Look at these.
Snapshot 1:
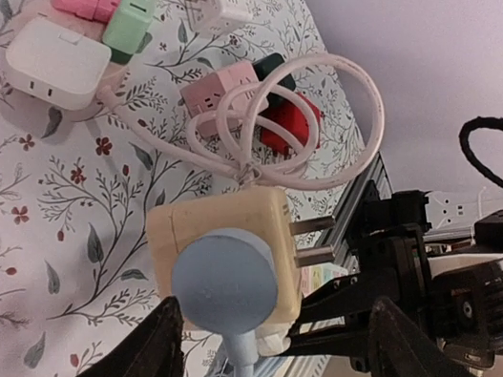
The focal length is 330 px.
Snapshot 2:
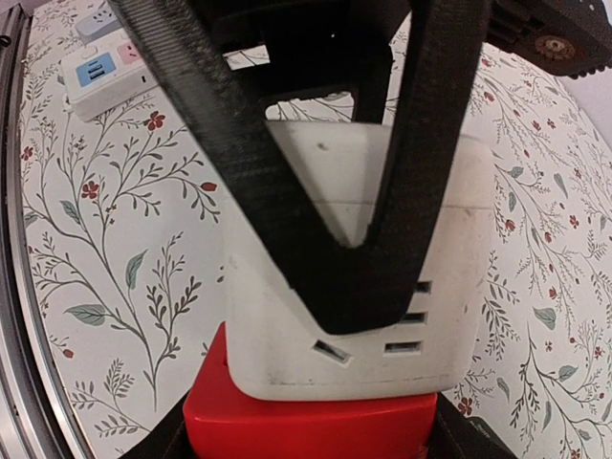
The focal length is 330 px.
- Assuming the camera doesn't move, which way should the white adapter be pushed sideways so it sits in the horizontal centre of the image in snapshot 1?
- Right
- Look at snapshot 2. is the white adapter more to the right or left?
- Left
